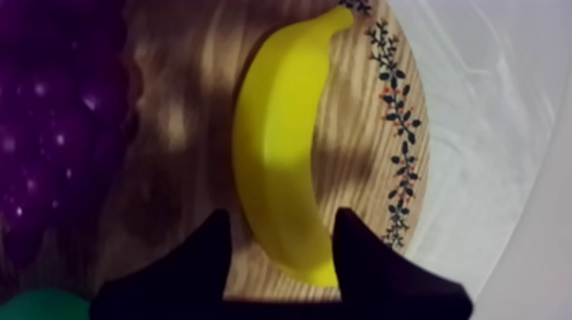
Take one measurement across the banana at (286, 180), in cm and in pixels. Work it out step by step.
Real span ≈ 11.1 cm
Edges: (281, 268), (296, 23)
Span in pixels = √((296 − 281)² + (268 − 23)²) = 245 px
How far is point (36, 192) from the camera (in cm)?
7.5
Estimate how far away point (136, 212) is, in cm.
13.8
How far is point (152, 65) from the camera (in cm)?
12.5
